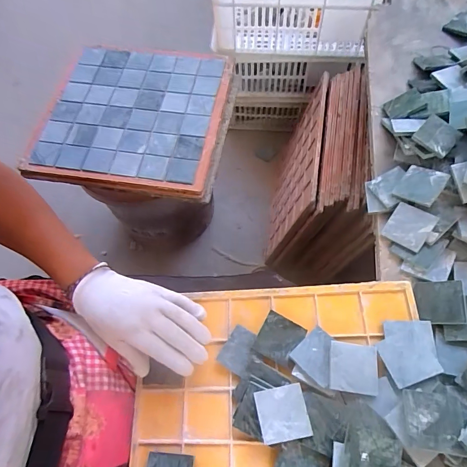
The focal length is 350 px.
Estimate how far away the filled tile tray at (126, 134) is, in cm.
70.1
